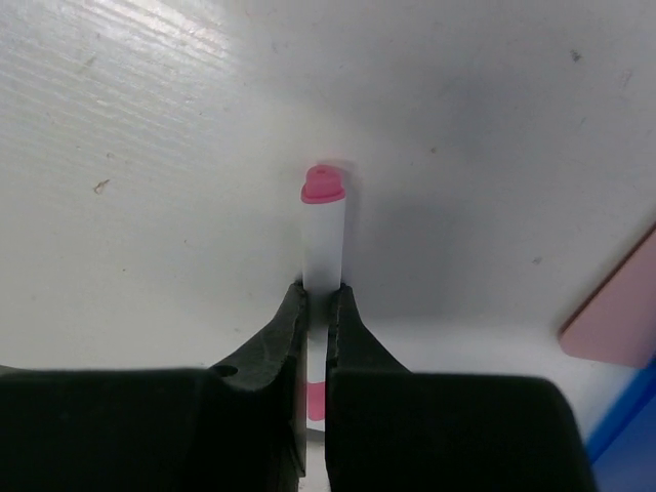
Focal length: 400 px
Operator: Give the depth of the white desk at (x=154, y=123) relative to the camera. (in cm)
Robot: It's about 11.0 cm away.
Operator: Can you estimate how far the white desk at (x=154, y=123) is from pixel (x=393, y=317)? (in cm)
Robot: My estimate is 10.7 cm.
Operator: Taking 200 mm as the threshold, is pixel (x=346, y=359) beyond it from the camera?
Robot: Nope
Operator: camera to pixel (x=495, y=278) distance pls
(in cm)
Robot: Its depth is about 14.7 cm.
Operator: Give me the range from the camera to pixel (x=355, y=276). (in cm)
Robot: Its depth is about 14.6 cm.
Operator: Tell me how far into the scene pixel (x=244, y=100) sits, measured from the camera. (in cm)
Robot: Approximately 10.7 cm.
